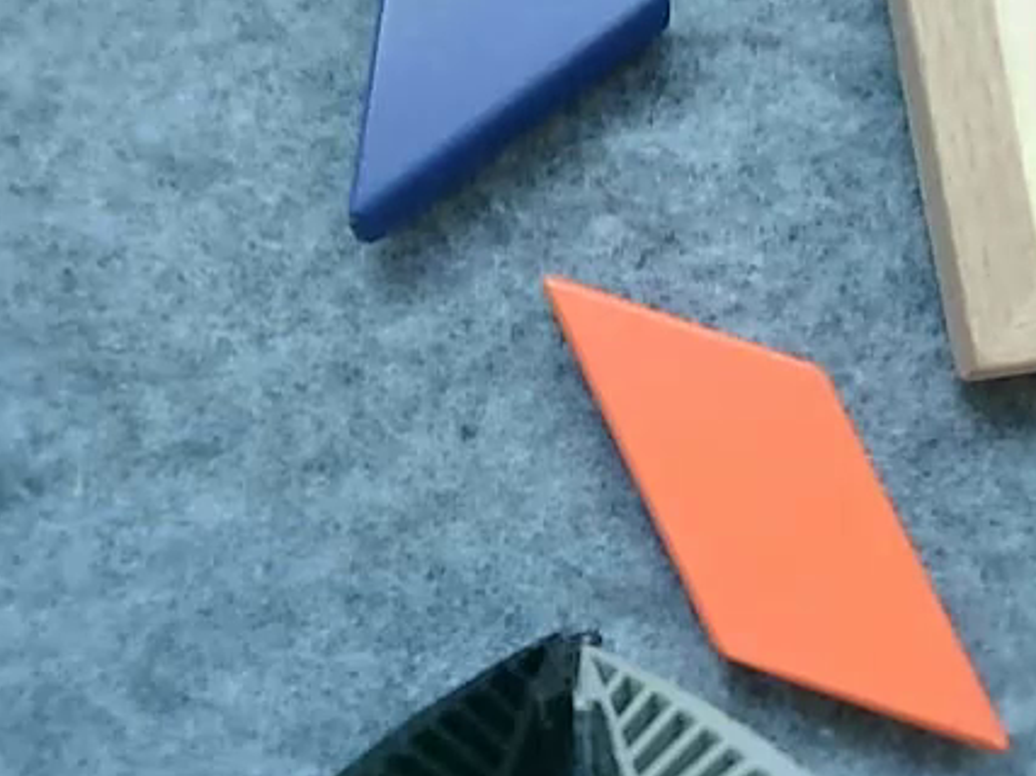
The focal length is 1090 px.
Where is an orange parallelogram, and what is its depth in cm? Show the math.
Position in the image: (775, 510)
Endpoints: (672, 564), (871, 464)
Apparent span = sqrt((871 - 672)^2 + (564 - 464)^2) = 223 px
Real span ≈ 2.5 cm
Distance = focal length * real span / apparent span = 1090 * 2.5 / 223 = 12.2 cm
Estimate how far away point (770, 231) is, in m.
0.133
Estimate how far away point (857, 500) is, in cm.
12.2
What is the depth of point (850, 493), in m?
0.122
